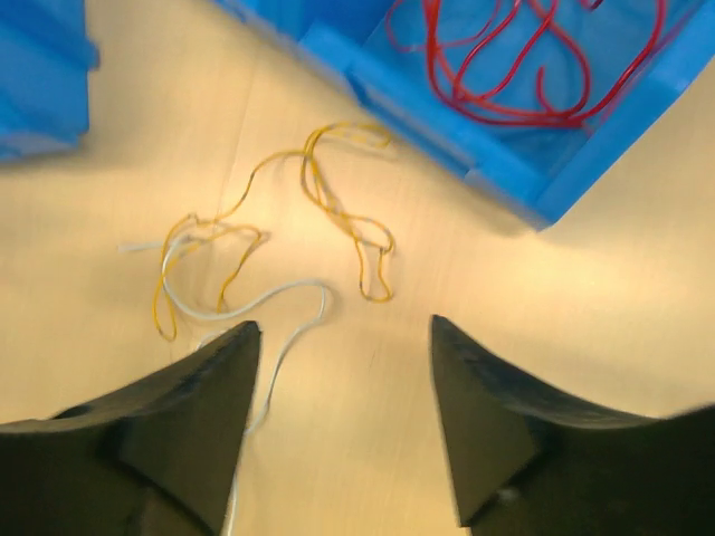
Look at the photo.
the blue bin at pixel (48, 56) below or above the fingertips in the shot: above
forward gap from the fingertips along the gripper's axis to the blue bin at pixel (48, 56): 0.179 meters
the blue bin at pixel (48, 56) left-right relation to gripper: left
